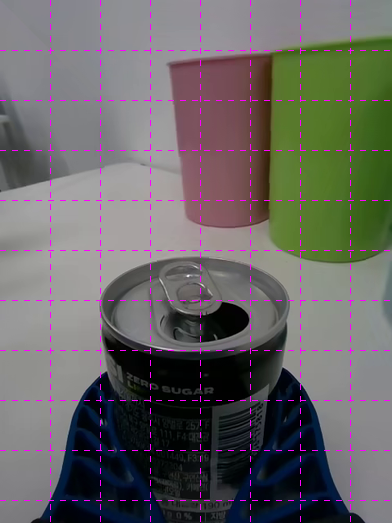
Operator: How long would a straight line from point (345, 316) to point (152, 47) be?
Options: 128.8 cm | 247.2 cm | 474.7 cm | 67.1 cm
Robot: 67.1 cm
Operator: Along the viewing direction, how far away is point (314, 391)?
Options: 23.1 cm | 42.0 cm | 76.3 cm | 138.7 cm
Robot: 23.1 cm
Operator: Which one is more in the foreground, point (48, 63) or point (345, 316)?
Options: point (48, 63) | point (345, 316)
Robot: point (345, 316)
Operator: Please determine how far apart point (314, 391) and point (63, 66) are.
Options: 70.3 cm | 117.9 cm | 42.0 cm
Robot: 117.9 cm
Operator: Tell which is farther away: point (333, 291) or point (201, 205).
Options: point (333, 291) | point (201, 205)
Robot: point (201, 205)
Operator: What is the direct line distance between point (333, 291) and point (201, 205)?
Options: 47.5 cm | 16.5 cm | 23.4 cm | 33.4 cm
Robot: 23.4 cm
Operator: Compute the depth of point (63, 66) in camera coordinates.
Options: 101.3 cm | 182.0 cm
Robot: 101.3 cm
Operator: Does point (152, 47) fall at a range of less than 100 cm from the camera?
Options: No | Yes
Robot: Yes
